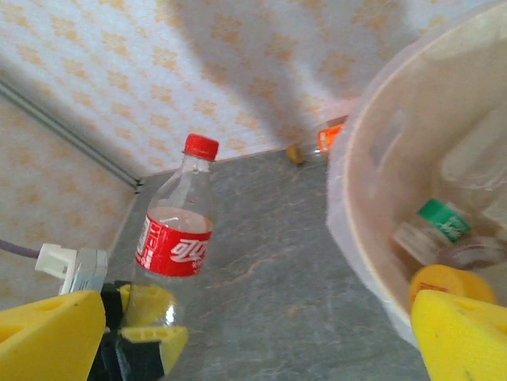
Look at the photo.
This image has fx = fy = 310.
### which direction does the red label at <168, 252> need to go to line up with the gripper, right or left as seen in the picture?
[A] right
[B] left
A

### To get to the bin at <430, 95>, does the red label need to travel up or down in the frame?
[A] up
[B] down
A

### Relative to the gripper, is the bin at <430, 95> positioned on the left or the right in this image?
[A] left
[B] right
B

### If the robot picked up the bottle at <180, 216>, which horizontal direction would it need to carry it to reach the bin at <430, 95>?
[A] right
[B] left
A

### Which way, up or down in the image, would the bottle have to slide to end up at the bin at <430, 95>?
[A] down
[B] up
B

